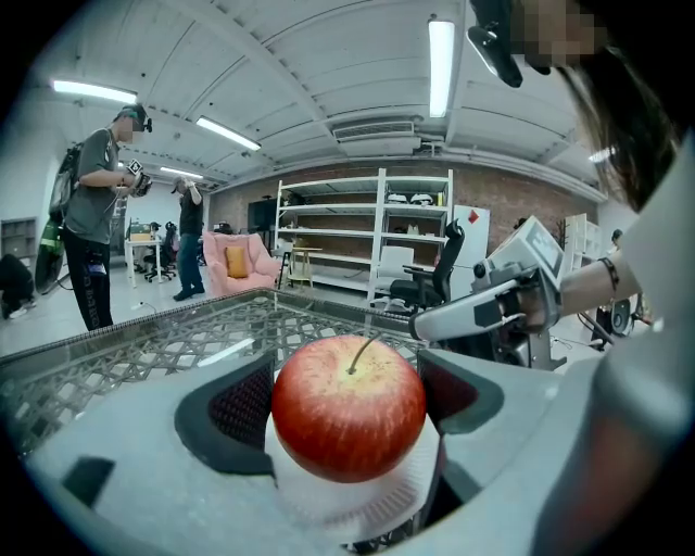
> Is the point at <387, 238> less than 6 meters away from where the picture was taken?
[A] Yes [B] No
[A] Yes
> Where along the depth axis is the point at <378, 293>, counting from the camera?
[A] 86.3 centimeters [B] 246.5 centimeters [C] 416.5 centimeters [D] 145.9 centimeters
[B] 246.5 centimeters
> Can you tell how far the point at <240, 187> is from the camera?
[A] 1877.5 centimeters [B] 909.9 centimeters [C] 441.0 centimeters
[C] 441.0 centimeters
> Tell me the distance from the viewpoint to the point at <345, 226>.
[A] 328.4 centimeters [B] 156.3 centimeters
[A] 328.4 centimeters
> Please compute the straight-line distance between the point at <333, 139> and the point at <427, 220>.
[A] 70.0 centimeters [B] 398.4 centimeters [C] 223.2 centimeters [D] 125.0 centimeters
[C] 223.2 centimeters
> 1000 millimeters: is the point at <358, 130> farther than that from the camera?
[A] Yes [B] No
[A] Yes
